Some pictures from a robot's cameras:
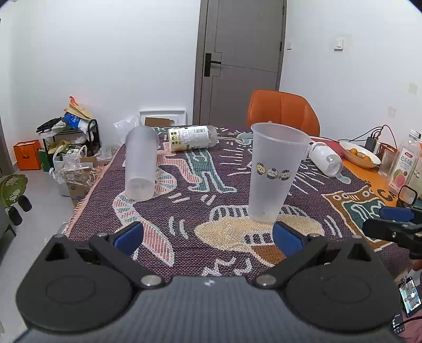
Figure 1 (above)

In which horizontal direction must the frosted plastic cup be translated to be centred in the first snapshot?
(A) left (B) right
A
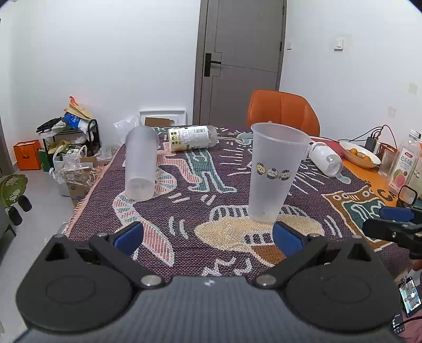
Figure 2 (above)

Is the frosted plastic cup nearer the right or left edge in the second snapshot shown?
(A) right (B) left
A
